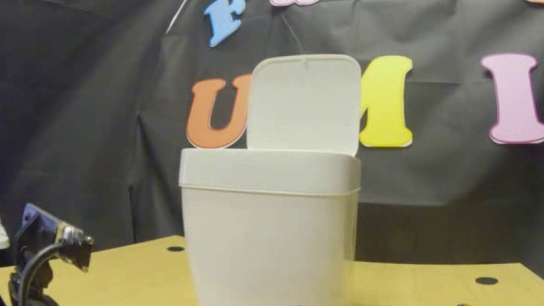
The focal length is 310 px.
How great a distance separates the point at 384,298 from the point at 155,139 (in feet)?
3.390

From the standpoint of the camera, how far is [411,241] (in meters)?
0.668

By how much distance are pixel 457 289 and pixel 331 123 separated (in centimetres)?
45.1

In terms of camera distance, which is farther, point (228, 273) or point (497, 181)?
point (497, 181)

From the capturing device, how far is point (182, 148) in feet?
3.656

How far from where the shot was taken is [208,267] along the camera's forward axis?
310mm

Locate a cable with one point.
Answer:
[23, 289]

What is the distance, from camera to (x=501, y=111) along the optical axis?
22.57 inches

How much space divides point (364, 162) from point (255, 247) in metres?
0.546

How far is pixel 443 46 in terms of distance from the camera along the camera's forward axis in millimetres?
708

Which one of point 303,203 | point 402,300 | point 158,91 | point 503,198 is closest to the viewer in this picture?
point 303,203

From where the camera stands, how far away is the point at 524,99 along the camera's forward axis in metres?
0.538

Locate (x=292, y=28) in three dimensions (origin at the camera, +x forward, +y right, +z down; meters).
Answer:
(0.981, 0.037, -0.497)

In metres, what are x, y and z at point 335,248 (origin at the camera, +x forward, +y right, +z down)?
(0.285, 0.061, 0.110)

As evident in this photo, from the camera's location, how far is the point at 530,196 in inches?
20.41

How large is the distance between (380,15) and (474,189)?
2.230ft

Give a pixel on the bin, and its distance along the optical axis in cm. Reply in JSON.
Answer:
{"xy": [272, 255], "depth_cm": 28.5}

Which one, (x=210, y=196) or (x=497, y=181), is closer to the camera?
(x=210, y=196)

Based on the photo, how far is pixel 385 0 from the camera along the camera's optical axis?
2.729 feet
